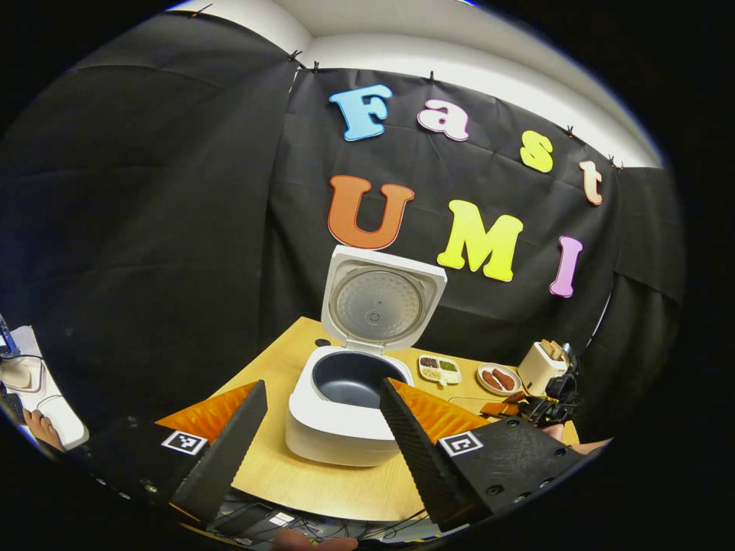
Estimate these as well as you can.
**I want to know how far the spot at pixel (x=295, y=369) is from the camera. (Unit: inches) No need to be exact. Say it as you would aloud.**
twenty-two inches

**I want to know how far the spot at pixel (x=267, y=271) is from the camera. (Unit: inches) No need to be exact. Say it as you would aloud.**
thirty-five inches

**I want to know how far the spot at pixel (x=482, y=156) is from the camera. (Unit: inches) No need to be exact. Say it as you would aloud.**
thirty-one inches

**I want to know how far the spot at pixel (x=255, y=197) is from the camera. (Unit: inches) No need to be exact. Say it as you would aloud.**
thirty inches

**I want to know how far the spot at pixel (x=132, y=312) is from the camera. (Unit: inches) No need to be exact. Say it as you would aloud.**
seventeen inches

